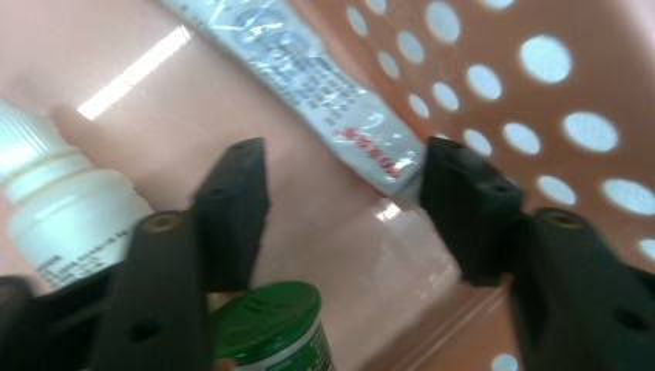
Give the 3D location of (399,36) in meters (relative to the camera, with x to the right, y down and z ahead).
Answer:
(0.018, -0.037, 0.083)

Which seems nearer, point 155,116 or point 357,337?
point 155,116

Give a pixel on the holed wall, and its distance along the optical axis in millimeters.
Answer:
(541,99), 61 millimeters

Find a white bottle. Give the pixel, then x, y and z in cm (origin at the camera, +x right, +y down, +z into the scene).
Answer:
(62, 209), at (-6.7, 0.6, 8.4)

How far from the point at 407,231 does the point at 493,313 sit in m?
0.049

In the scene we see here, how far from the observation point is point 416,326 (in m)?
0.131

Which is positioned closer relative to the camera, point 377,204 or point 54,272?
point 54,272

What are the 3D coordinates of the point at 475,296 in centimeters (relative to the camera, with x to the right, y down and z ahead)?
(5.8, 4.4, 13.3)

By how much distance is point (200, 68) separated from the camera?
0.355 feet

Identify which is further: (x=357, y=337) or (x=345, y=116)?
(x=357, y=337)

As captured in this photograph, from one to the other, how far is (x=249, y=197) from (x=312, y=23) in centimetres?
6.3

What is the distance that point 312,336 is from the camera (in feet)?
0.296

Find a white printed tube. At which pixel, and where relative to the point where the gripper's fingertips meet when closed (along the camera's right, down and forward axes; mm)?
[309,70], offset (-10, -30, -8)

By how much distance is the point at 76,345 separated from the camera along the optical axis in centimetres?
6.0

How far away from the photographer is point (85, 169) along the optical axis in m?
0.092

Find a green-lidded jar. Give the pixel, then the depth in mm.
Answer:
[266, 325], 88 mm

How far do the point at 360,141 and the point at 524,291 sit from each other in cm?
5.7

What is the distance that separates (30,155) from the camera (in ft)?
0.276

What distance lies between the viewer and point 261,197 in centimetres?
9.4

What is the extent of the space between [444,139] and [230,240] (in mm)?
62

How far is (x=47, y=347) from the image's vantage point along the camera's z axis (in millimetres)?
57
